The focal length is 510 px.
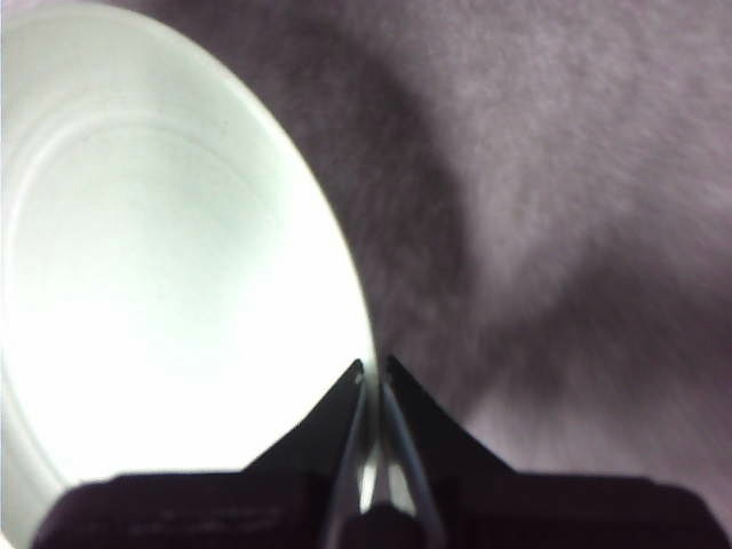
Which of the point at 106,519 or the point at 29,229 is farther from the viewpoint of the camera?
the point at 29,229

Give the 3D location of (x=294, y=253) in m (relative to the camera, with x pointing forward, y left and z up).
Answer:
(0.152, 0.024, 0.006)

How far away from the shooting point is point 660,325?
113 millimetres

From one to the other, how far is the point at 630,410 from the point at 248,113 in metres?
0.126

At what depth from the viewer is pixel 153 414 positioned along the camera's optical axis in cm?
18.8

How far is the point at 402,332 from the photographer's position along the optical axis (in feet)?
0.494

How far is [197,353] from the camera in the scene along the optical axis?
177 mm

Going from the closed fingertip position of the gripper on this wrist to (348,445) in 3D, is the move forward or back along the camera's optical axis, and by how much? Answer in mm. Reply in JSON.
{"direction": "back", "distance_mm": 35}

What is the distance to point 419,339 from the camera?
14.7 centimetres

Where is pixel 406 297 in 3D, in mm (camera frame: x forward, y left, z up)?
(149, -9, -7)

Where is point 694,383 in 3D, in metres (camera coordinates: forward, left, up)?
(0.110, -0.068, -0.024)

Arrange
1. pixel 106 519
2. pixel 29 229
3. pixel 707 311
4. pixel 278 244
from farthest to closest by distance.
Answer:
pixel 29 229
pixel 278 244
pixel 707 311
pixel 106 519

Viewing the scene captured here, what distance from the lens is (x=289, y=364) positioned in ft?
0.512

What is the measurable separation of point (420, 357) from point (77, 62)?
143 mm

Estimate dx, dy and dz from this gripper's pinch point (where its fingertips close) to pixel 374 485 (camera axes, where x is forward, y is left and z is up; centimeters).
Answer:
(0.8, 0.1, -2.4)

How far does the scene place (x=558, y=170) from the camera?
0.123 metres

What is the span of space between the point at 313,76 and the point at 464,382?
0.343 feet

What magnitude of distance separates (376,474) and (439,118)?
0.093 m

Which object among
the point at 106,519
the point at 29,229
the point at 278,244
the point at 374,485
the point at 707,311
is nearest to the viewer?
the point at 106,519

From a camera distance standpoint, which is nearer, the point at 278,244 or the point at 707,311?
the point at 707,311

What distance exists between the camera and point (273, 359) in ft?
0.524

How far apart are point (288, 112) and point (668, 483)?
0.483 feet

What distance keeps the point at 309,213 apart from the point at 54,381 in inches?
5.32

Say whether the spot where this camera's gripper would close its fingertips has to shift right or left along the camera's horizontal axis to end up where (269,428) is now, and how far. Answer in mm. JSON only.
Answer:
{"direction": "left", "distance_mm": 34}

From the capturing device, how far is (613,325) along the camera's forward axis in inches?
4.65

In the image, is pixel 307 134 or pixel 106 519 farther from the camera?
pixel 307 134

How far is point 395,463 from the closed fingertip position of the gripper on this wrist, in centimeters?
2.4
